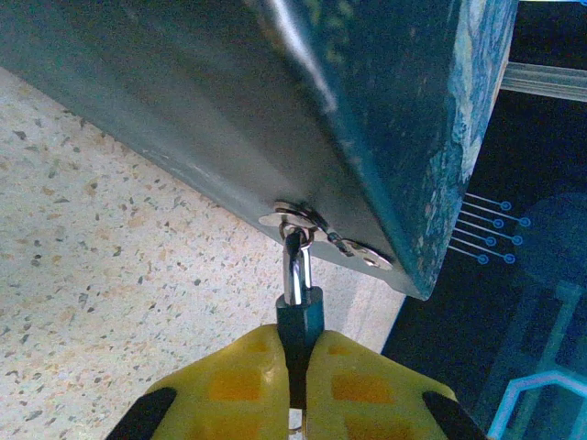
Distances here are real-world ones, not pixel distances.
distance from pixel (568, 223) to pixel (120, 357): 72.9 cm
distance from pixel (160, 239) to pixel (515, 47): 77.3 cm
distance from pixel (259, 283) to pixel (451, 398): 15.1 cm
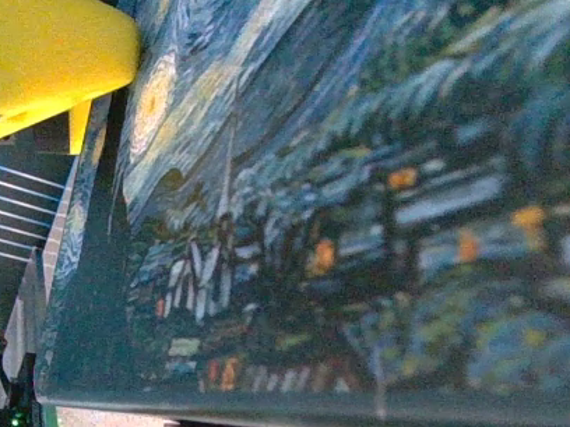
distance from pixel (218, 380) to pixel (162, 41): 8.3 cm
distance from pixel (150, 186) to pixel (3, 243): 65.6 cm
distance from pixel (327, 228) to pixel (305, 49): 2.4 cm
